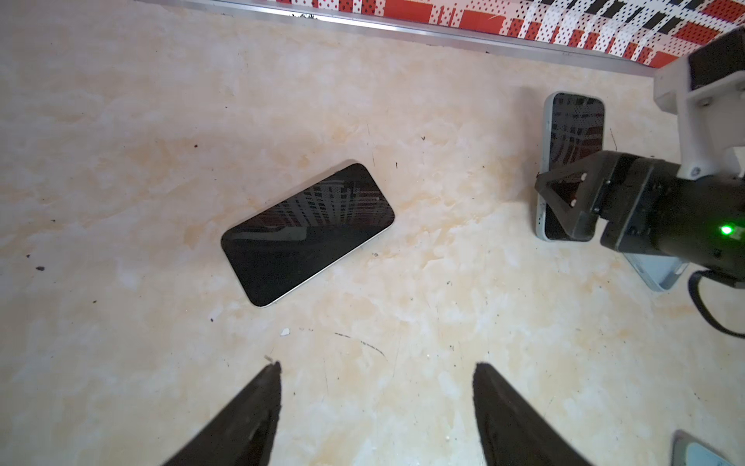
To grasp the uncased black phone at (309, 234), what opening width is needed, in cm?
6.9 cm.

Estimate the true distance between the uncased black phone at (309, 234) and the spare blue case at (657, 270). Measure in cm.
40.8 cm.

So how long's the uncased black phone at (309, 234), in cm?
14.5 cm.

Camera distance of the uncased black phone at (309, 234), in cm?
23.6 cm.

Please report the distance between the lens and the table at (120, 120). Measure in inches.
9.3 in.

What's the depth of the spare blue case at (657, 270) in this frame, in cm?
31.5 cm.

